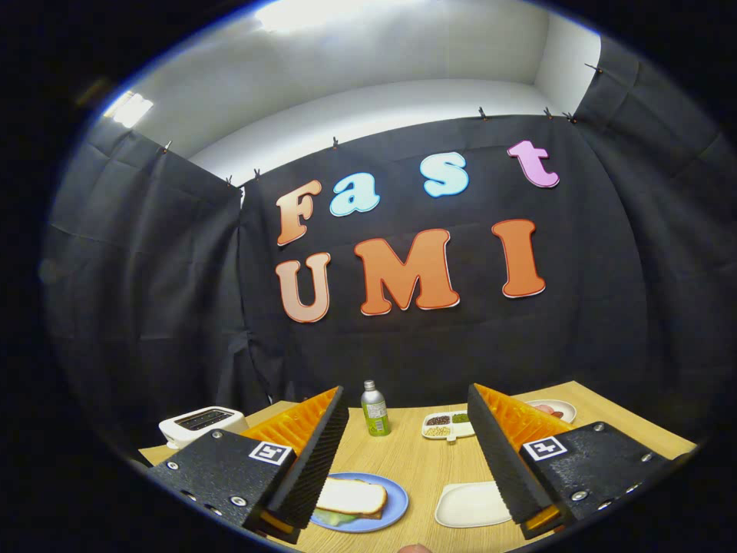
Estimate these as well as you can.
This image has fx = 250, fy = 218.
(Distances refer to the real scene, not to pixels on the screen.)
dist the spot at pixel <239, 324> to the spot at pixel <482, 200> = 130.6 centimetres
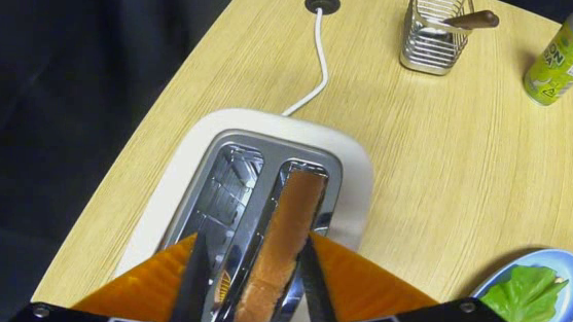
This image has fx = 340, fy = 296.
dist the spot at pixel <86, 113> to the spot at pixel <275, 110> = 53.6 centimetres
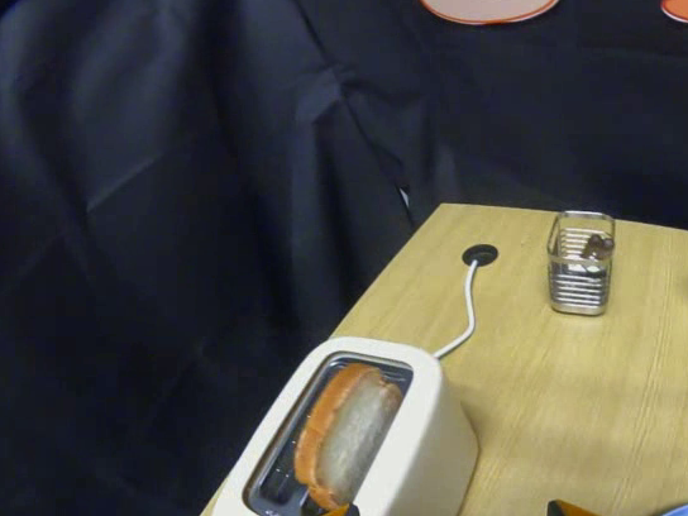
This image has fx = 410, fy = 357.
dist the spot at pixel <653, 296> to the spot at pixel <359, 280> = 77.2 centimetres
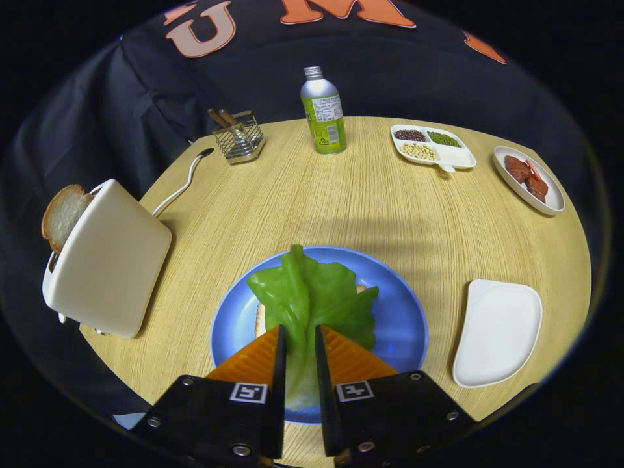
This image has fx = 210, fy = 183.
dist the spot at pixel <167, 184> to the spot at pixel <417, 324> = 61.9 centimetres
